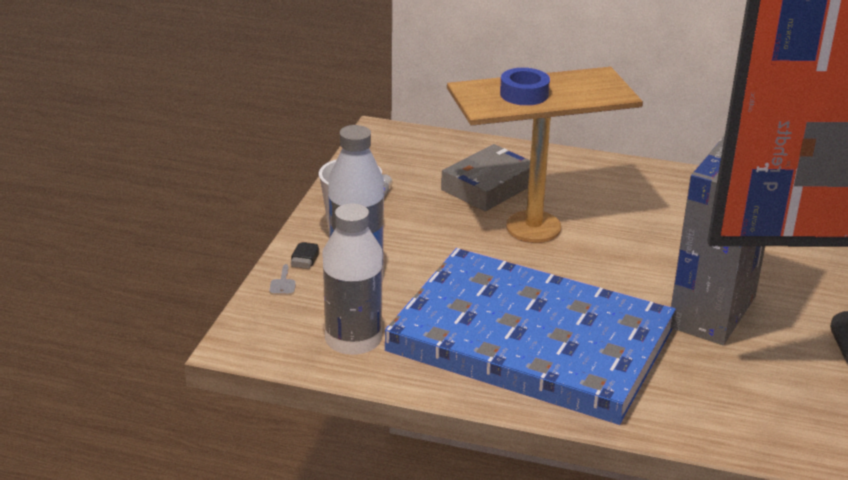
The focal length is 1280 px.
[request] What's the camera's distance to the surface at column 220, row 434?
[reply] Looks like 2.12 meters.
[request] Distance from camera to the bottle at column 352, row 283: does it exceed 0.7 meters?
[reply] yes
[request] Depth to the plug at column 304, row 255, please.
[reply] Roughly 1.33 meters.
